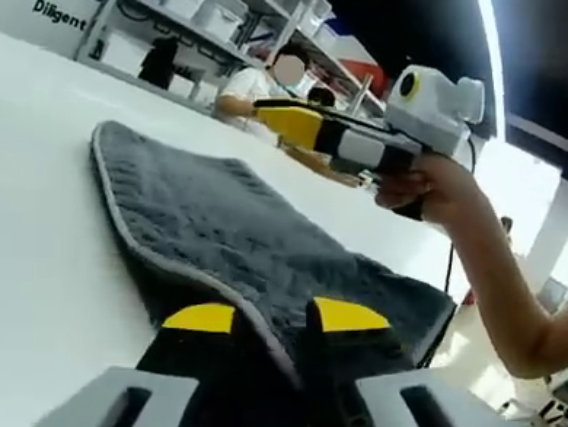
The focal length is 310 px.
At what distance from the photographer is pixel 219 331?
0.281ft

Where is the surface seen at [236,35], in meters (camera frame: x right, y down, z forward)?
(-0.511, -1.909, 2.939)

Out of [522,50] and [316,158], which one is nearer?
[316,158]

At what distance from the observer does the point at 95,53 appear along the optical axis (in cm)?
190.4

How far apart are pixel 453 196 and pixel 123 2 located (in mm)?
2899

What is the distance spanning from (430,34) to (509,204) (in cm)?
337.7

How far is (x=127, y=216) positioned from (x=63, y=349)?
10.7 centimetres

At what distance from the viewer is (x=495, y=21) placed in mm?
1925

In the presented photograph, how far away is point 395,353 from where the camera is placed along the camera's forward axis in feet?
0.246

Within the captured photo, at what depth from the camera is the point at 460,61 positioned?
137.43 inches

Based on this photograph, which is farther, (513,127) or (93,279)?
(513,127)

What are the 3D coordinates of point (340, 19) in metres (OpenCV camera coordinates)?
(0.848, -2.756, 3.799)

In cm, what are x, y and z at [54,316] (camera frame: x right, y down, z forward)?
(-9.2, 4.7, 9.7)

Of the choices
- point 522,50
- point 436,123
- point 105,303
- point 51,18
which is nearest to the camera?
point 105,303

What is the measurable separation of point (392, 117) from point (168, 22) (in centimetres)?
282.7

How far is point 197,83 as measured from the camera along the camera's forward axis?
8.592ft

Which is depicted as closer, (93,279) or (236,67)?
(93,279)

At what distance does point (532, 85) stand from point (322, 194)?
173.82 inches

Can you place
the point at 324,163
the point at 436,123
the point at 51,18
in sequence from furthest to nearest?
the point at 51,18 → the point at 324,163 → the point at 436,123

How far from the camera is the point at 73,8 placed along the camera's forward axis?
1.711 metres

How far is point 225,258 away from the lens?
7.63 inches

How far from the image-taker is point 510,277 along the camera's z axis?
0.800 ft

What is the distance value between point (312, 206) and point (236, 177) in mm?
243
